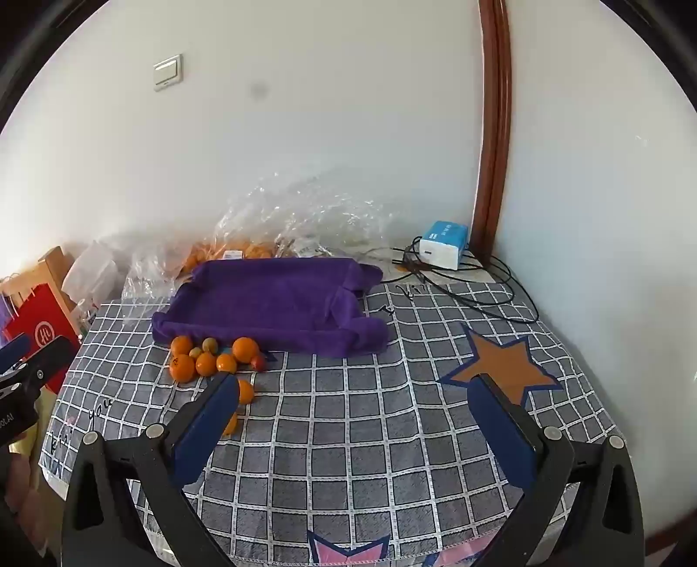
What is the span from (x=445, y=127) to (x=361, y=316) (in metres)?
0.513

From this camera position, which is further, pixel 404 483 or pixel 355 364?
pixel 355 364

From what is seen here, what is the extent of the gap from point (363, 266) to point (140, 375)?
458 mm

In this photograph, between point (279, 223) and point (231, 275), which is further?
point (279, 223)

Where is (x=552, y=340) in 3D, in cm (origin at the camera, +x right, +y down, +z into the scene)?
(36.2, 7.9, 38.7)

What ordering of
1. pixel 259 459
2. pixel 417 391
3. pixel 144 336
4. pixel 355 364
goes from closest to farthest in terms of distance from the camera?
pixel 259 459
pixel 417 391
pixel 355 364
pixel 144 336

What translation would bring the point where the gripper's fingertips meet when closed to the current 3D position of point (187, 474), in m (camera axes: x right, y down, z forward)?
(-0.053, 0.019, -0.071)

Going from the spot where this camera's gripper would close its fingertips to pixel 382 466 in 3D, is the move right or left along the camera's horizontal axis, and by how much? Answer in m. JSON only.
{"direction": "right", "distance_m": 0.030}

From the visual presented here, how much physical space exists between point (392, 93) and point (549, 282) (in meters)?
0.540

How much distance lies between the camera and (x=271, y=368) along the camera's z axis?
1.171 ft

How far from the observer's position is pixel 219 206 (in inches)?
23.41

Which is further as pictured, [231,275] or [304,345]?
[231,275]

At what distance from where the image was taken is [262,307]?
45.5 centimetres

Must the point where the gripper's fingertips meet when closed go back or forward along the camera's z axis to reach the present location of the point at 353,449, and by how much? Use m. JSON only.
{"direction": "forward", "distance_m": 0.133}

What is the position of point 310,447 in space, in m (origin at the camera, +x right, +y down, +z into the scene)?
(-0.048, 0.166, 0.263)

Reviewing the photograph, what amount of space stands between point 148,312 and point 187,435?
1.741 ft

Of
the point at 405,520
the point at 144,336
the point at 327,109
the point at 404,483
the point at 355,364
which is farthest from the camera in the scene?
the point at 327,109

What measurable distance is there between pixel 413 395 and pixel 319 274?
307 mm

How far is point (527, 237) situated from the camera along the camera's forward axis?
1.672 feet

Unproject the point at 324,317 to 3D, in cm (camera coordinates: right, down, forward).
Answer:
(-4.7, 3.2, 43.4)

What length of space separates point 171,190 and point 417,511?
0.814m

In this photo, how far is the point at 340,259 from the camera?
1.703ft

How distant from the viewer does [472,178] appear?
612mm

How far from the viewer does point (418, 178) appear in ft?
1.993

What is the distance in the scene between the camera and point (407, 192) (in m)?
0.628

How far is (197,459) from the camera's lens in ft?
0.217

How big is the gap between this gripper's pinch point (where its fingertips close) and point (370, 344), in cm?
24.7
